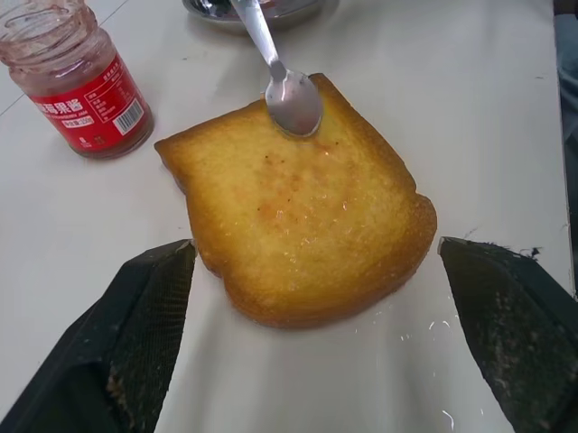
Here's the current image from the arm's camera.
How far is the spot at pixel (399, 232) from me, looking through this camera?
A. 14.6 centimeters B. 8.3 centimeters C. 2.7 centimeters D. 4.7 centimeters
A. 14.6 centimeters
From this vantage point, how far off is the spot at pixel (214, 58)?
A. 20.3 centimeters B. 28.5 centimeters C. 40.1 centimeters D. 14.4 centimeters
B. 28.5 centimeters
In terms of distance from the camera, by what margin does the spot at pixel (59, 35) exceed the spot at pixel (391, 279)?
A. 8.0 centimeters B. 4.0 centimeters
B. 4.0 centimeters
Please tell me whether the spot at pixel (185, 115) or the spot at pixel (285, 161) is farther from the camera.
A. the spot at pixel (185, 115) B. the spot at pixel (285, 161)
A. the spot at pixel (185, 115)
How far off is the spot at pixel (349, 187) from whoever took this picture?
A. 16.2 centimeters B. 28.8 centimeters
A. 16.2 centimeters
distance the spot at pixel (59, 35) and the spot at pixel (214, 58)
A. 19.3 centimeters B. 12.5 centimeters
B. 12.5 centimeters
